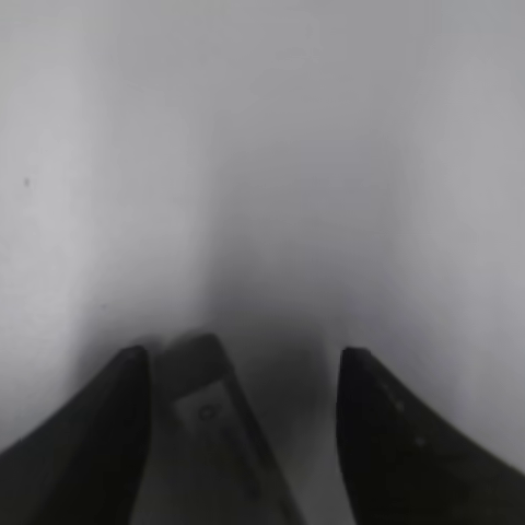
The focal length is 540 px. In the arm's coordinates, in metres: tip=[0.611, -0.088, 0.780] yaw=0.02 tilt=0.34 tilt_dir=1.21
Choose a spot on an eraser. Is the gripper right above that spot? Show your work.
Eraser: at (210, 408)
Spot straight below the gripper: (243, 402)
Offset right in the image ≈ -0.007 m
Offset up in the image ≈ -0.001 m
Image right, in the arm's axes = (cos(yaw), sin(yaw)) = (cos(0.02), sin(0.02)) = (1.000, 0.020)
Image up, in the arm's axes = (-sin(yaw), cos(yaw)) = (-0.020, 1.000)
Move = offset right × image right + offset up × image up = -0.007 × (1.000, 0.020) + (-0.001) × (-0.020, 1.000) = (-0.007, -0.001) m
Target = tip + move = (0.611, -0.088) + (-0.007, -0.001) = (0.604, -0.089) m
Distance to move = √((-0.007)² + (-0.001)²) = 0.007 m
Lined up (within 0.02 m)? 0.007 < 0.02, so yes
